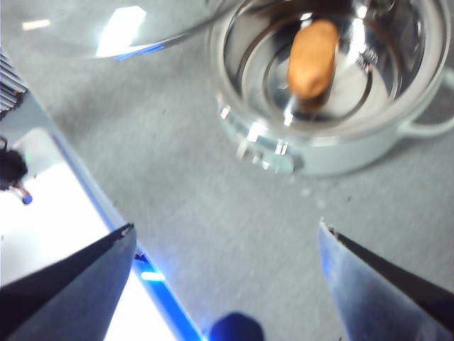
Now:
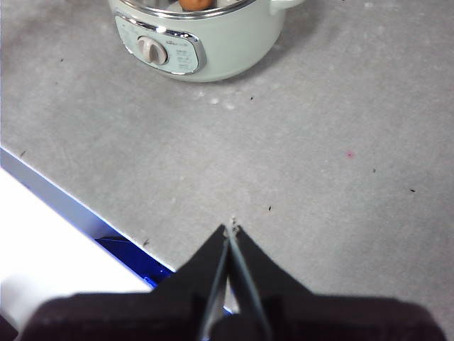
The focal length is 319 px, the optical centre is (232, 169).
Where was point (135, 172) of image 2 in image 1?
[208, 252]
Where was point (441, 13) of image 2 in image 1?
out of view
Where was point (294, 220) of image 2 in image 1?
out of view
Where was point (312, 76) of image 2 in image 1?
[432, 188]
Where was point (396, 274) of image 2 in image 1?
out of view
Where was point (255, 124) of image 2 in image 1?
[346, 233]
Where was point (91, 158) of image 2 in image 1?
[171, 225]
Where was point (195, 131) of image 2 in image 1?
[276, 222]
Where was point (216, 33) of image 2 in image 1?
[319, 152]
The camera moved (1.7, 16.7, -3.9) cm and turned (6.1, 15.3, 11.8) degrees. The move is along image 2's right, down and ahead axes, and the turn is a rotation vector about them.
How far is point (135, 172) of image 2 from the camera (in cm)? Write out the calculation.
Match in image 1: (208, 252)
Lens distortion: small
With the camera's turn undone = (208, 252) rotated by (-6.1, -15.3, -11.8) degrees = (140, 308)
Parallax in y = 308 - 172 = 136 px
Pixels from centre = 308 - 169 = 139 px
Depth = (focal length * move down - pixels from centre * move ahead) / parallax = (319 * 16.7 - 139 * (-3.9)) / 136 = (5327.3 - (-542.1)) / 136 = 5869.4 / 136 = 43.2 cm
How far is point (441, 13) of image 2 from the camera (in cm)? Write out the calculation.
Match in image 1: out of view, so can't triangulate
Estimated depth ≈ 50.9 cm
